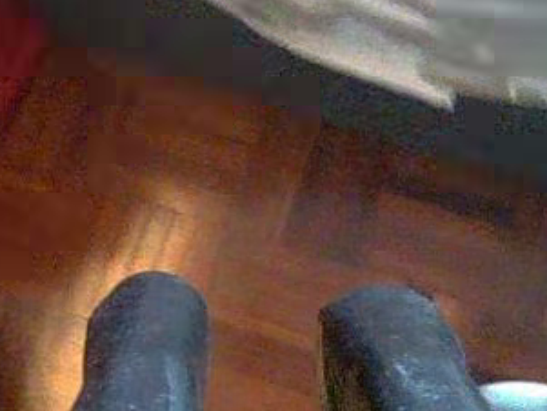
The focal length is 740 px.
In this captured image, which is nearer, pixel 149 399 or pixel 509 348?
pixel 149 399

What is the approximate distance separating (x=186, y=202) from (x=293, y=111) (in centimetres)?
13.2

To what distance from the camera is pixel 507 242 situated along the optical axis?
68.0cm

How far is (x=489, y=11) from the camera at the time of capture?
16.02 inches

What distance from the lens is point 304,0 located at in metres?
0.455

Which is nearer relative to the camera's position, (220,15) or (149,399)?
(149,399)

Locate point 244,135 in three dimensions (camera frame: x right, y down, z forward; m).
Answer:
(-0.030, -0.064, 0.702)

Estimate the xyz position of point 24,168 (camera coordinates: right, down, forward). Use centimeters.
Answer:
(-24.6, -3.6, 70.6)

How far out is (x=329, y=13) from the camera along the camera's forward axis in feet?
1.506

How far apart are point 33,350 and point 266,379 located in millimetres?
229

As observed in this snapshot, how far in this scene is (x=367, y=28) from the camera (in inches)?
18.19

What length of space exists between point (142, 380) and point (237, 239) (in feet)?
2.041

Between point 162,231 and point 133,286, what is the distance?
60.6 cm

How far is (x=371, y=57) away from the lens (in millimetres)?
490

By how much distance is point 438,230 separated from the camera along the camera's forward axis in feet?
2.244

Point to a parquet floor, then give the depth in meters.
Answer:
(222,191), 0.697 meters

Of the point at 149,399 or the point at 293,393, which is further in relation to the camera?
the point at 293,393

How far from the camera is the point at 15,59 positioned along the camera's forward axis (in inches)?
26.81
